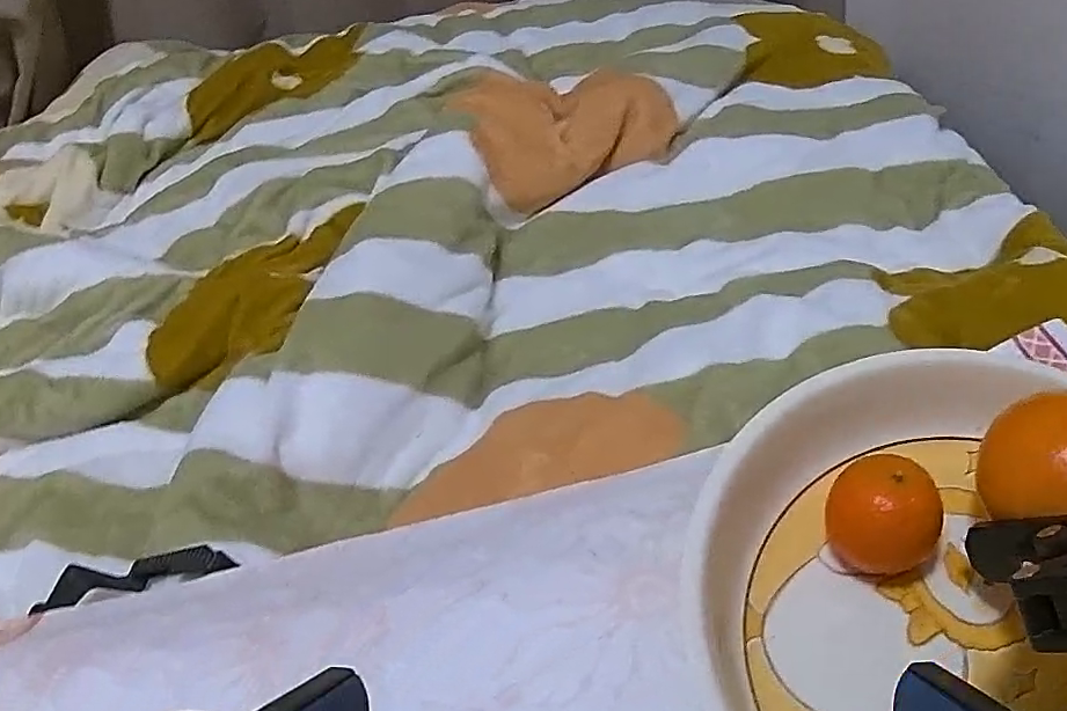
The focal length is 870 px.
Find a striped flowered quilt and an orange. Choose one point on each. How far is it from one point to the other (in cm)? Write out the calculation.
Striped flowered quilt: pixel (276, 298), depth ≈ 60.6 cm
Orange: pixel (881, 501), depth ≈ 25.0 cm
Offset across the image ≈ 37.2 cm
Depth offset = 60.6 - 25.0 = 35.6 cm
Straight-line distance = sqrt(offset across the image^2 + depth offset^2) = sqrt(37.2^2 + 35.6^2) = 51.5 cm
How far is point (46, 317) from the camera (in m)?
0.631
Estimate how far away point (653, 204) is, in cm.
73.0
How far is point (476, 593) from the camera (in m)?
0.273
